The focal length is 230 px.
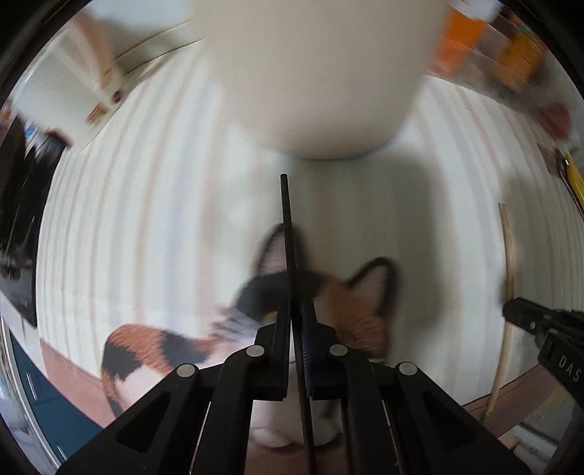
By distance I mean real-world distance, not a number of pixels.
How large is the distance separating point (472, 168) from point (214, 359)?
278mm

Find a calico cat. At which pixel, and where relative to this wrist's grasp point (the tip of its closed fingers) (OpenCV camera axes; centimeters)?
(350, 303), offset (3.8, 0.3, 1.2)

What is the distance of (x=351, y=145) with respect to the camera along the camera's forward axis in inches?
5.61

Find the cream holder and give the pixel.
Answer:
(313, 80)

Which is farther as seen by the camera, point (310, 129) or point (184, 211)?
point (184, 211)

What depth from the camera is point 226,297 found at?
5.91 inches

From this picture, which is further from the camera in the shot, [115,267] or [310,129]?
[115,267]

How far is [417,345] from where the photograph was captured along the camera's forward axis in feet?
0.436

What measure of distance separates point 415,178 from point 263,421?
0.736 feet

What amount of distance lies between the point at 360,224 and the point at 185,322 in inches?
5.84

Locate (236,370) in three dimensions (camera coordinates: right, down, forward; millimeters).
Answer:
(-19, 39, 63)

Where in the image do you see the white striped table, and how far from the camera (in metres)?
(146, 204), 0.170 metres

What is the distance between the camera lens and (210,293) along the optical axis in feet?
0.498

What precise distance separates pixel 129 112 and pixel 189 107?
4.74 inches

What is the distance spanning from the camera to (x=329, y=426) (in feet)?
0.414

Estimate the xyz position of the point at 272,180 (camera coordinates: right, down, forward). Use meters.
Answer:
(-0.016, -0.051, 0.162)

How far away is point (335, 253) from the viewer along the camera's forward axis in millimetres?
149

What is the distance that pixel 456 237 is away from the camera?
143mm

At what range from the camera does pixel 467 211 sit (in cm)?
14.5
